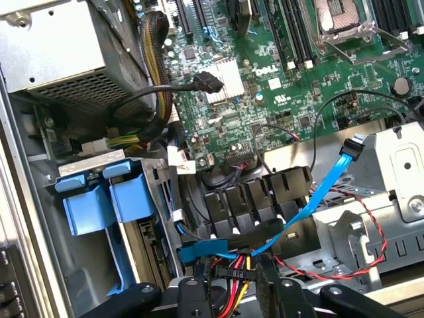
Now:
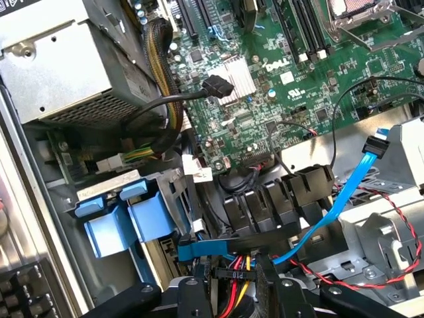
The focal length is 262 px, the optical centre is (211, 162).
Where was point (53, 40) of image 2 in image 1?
[51, 13]
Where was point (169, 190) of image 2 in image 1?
[152, 175]
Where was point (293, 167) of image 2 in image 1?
[274, 169]
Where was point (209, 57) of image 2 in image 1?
[202, 56]
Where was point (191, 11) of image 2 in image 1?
[188, 11]
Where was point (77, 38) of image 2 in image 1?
[75, 15]
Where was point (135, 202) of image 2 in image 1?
[117, 182]
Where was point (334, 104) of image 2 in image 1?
[316, 112]
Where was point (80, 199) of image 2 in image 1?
[61, 175]
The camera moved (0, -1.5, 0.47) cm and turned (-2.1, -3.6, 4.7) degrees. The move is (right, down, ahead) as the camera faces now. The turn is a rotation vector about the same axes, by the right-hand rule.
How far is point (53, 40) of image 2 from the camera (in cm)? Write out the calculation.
Match in image 1: (51, 13)
Lens distortion: small
Without the rotation = (51, 13) rotated by (2.1, 3.6, -4.7) degrees = (58, 19)
Shift in y = 19 − 40 = -21 px
Pixels from centre = 19 − 162 = -143 px
Depth = (focal length × move down − pixels from centre × move ahead) / shift = (262 × (-1.5) − (-143) × 0.47) / (-21) = (-393 − (-67.21)) / (-21) = -325.79 / (-21) = 15.5 cm
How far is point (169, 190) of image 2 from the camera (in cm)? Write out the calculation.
Match in image 1: (152, 175)
Lens distortion: small
Without the rotation = (152, 175) rotated by (2.1, 3.6, -4.7) degrees = (170, 169)
Shift in y = 169 − 190 = -21 px
Pixels from centre = 169 − 162 = 7 px
Depth = (focal length × move down − pixels from centre × move ahead) / shift = (262 × (-1.5) − 7 × 0.47) / (-21) = (-393 − 3.29) / (-21) = -396.29 / (-21) = 18.9 cm
